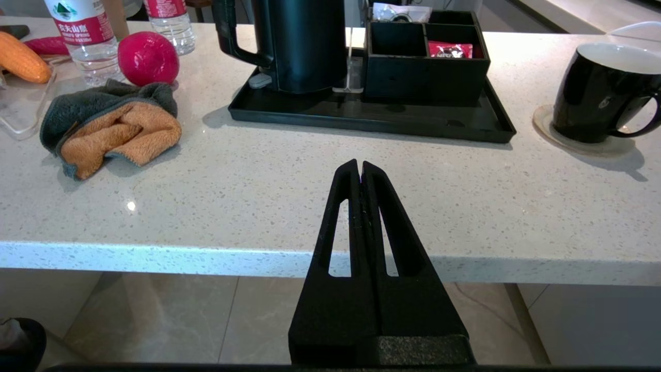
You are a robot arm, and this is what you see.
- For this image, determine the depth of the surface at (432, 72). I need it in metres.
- Roughly 0.457 m.
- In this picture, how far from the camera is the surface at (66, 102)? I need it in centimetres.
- Roughly 36.3 cm.
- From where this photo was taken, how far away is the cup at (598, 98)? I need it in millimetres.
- Roughly 372 mm.
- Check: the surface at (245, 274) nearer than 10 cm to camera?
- No.
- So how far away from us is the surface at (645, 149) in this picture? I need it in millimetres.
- Roughly 408 mm.
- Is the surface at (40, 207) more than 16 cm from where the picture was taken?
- Yes.
